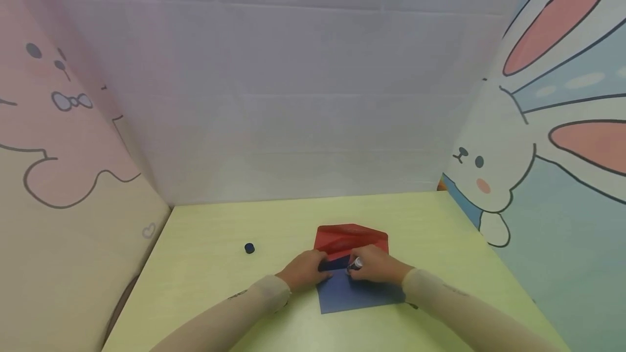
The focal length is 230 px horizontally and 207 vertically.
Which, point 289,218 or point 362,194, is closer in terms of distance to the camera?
point 289,218

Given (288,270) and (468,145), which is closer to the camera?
(288,270)

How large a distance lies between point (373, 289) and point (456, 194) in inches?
18.49

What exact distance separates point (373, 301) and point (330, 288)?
4.34 inches

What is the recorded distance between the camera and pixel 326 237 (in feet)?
2.278

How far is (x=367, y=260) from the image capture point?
1.845ft

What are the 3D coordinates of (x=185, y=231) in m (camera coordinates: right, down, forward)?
(-0.382, 0.183, 0.692)

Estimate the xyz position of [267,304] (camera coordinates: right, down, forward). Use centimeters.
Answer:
(-9.2, 27.9, 45.8)

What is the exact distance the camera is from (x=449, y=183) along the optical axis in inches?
32.52

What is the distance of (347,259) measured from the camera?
0.617m

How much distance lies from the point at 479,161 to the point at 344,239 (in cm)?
45.8

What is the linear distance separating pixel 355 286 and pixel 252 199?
0.422 m

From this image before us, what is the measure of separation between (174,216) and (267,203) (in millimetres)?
303

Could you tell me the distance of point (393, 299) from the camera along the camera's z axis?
57.6cm

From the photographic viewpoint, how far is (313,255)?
1.971ft

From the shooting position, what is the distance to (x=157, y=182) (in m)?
0.739

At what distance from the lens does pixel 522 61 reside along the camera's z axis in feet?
1.672

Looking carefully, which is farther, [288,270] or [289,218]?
[289,218]

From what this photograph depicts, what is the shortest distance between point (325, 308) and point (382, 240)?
0.261m

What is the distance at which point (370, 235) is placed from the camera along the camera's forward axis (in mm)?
698

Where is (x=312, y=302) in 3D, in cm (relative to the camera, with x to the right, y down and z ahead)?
(-0.5, 34.7, 57.6)
